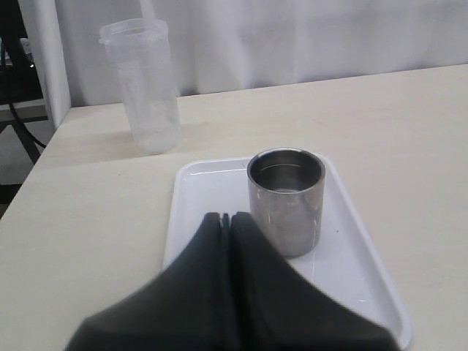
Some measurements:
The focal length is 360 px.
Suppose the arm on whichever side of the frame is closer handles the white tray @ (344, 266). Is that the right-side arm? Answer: Yes.
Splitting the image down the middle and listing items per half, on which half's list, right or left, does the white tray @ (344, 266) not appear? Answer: Left.
